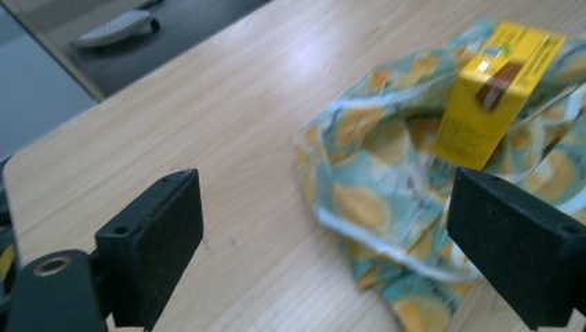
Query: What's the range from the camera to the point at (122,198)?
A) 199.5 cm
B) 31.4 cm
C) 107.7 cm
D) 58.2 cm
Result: B
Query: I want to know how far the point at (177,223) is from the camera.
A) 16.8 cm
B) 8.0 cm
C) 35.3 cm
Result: B
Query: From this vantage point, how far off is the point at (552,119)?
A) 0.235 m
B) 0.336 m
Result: A
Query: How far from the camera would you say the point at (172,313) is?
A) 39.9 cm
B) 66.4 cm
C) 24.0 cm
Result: C
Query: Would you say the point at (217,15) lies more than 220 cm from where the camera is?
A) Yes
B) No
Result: B
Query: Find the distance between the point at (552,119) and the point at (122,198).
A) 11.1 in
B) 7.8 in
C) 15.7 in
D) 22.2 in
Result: C
